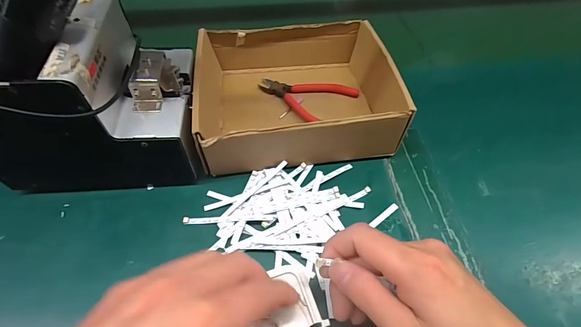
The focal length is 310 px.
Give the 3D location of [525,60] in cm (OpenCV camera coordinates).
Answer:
(69.6, -30.5, 93.3)

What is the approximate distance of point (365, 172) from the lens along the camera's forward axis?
0.35 meters

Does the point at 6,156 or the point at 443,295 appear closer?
the point at 443,295

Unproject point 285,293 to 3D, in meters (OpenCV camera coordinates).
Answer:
(-0.003, 0.080, 0.192)

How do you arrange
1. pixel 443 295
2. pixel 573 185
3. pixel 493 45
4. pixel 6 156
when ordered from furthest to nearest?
1. pixel 493 45
2. pixel 573 185
3. pixel 6 156
4. pixel 443 295

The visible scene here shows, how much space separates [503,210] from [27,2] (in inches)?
17.56

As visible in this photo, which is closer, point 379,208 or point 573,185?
point 379,208

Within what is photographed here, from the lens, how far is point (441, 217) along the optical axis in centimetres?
32.3

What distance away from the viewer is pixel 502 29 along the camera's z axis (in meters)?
0.95

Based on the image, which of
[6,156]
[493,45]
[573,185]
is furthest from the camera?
[493,45]

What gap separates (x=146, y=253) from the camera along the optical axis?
0.972 ft

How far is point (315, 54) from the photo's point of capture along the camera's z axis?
439 mm

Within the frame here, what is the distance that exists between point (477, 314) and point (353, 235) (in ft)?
0.26

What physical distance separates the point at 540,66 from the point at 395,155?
2.755 feet

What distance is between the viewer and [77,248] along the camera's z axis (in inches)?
11.75

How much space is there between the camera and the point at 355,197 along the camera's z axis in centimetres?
33.1

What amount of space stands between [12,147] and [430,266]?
36.5 centimetres

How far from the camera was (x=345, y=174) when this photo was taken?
347mm

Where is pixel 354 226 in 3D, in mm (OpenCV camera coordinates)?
(43, 43, 212)

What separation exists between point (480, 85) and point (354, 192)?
960 mm

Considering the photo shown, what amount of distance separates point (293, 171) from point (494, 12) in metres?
0.96

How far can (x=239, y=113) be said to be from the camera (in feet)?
1.28

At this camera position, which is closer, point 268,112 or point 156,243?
point 156,243
